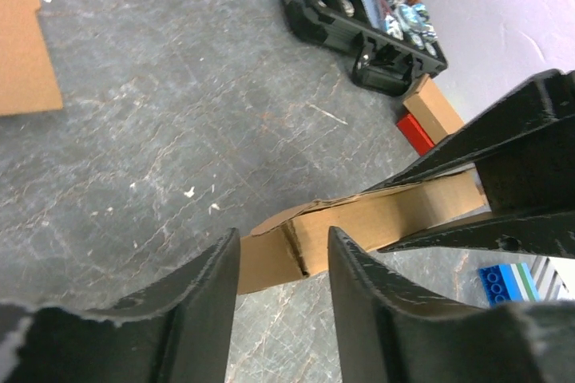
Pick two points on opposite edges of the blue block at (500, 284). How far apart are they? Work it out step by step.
Real size ~ 4.4 cm
Edge pixels: (485, 290), (515, 279)
Size in pixels = sqrt((515 - 485)**2 + (290 - 279)**2) = 32 px
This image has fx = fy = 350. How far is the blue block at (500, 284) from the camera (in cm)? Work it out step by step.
Depth = focal length * real size / size in pixels = 350 * 4.4 / 32 = 48.1 cm
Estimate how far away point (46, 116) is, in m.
0.253
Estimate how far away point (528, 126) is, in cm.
14.7
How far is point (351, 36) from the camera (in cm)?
47.9
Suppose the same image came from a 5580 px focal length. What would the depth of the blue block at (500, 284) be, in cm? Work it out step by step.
Depth = focal length * real size / size in pixels = 5580 * 4.4 / 32 = 767.3 cm
